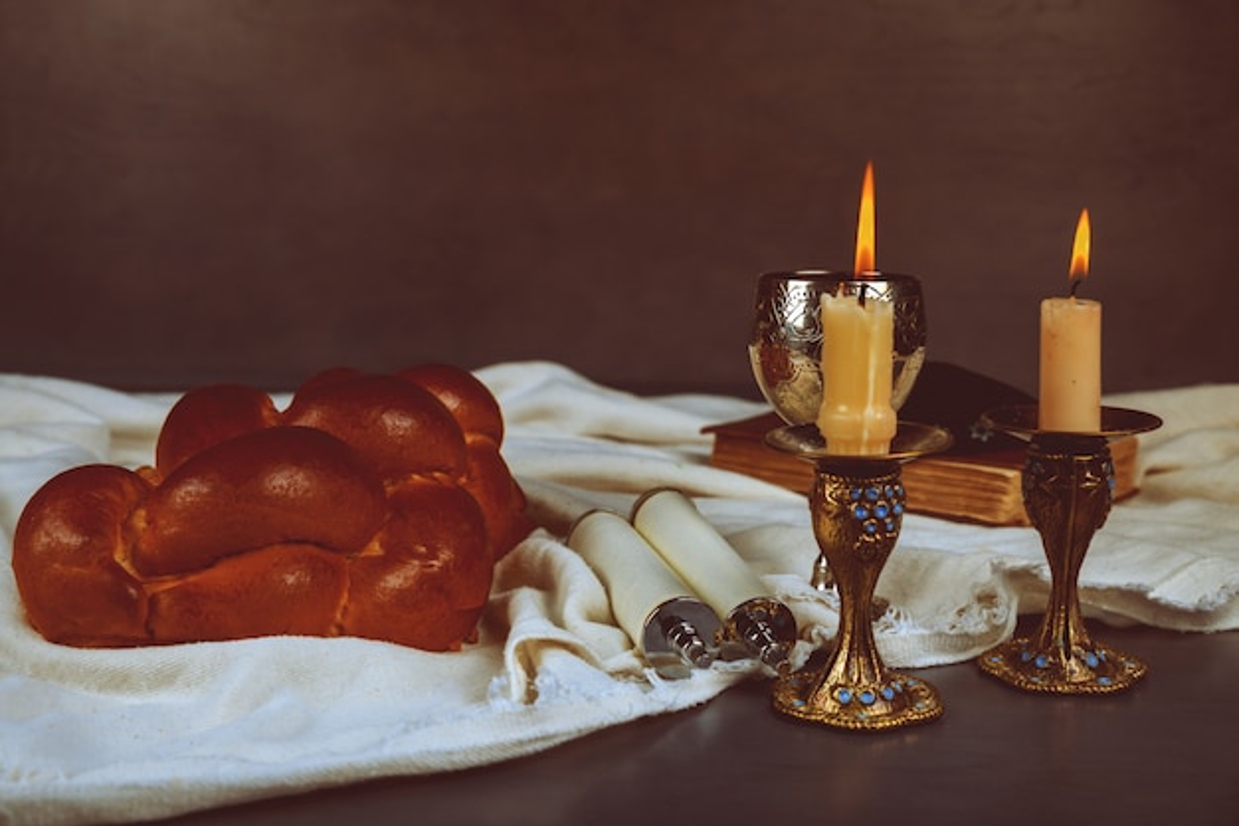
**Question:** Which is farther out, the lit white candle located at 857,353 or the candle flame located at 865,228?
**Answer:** The candle flame

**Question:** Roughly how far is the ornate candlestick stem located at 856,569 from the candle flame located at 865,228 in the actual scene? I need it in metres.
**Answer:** 0.169 metres

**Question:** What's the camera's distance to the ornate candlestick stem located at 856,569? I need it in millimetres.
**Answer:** 975 millimetres

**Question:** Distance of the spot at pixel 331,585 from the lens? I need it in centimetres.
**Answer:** 102.3 centimetres

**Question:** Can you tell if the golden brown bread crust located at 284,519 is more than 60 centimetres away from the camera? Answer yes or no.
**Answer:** Yes

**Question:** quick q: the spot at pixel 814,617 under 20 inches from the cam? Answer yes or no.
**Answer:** No

